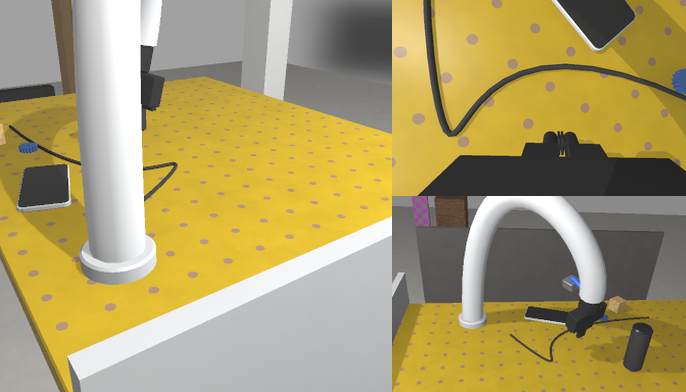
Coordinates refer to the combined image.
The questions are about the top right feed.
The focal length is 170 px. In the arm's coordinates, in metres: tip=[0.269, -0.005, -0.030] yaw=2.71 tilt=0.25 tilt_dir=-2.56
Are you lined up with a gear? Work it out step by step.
Gear: pixel (685, 81)
Spot straight below the gripper: (552, 130)
Offset right in the image ≈ 0.176 m
Offset up in the image ≈ 0.067 m
Image right, in the arm's axes = (cos(yaw), sin(yaw)) = (cos(2.71), sin(2.71)) = (-0.908, 0.418)
Image up, in the arm's axes = (-sin(yaw), cos(yaw)) = (-0.418, -0.908)
Move = offset right × image right + offset up × image up = 0.176 × (-0.908, 0.418) + 0.067 × (-0.418, -0.908) = (-0.188, 0.013) m
New position = tip + move = (0.269, -0.005) + (-0.188, 0.013) = (0.081, 0.008) m
Distance to move = √((-0.188)² + 0.013²) = 0.188 m
Lined up (within 0.02 m)? 0.188 ≥ 0.02, so no
